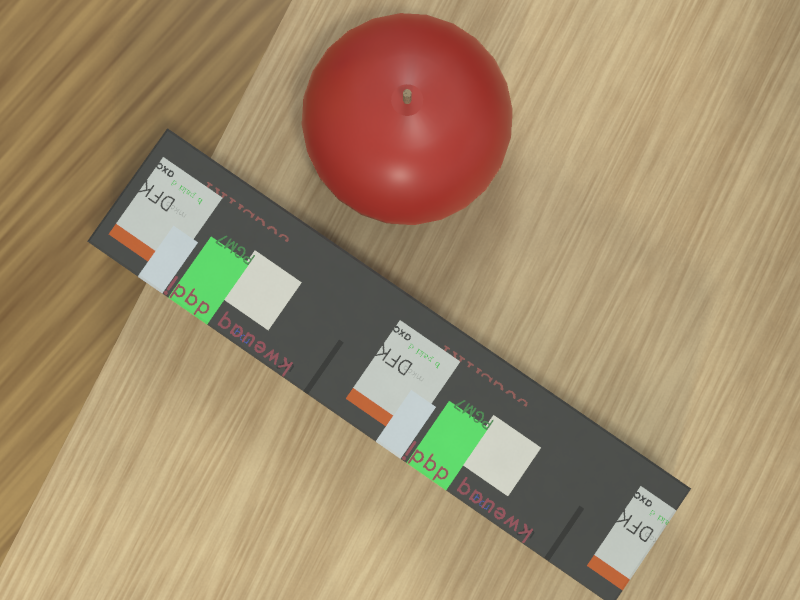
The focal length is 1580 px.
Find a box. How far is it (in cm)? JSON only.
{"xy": [390, 366], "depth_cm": 50.3}
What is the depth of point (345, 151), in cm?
49.1
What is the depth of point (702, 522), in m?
0.537
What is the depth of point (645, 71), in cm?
54.9
